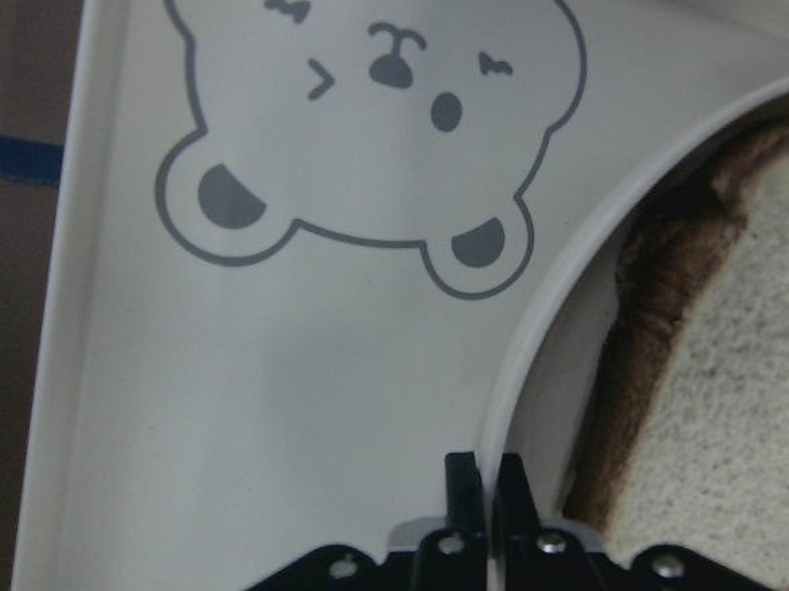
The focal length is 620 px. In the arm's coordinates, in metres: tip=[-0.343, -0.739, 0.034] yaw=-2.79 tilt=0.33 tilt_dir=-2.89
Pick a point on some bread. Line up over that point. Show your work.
Bread: at (719, 442)
Spot straight below the gripper: (437, 442)
Error right in the picture: about 0.068 m
Error up in the picture: about 0.007 m
Picture right, in the arm's axes = (cos(yaw), sin(yaw)) = (cos(-2.79), sin(-2.79)) = (-0.939, -0.344)
Picture up, in the arm's axes = (-sin(yaw), cos(yaw)) = (0.344, -0.939)
Move = error right * picture right + error up * picture up = 0.068 * (-0.939, -0.344) + 0.007 * (0.344, -0.939) = (-0.061, -0.030) m
New position = tip + move = (-0.343, -0.739) + (-0.061, -0.030) = (-0.404, -0.769) m
Length of the move = sqrt((-0.061)^2 + (-0.030)^2) = 0.068 m
Lined up before the move (within 0.02 m)? 0.068 >= 0.02, so no
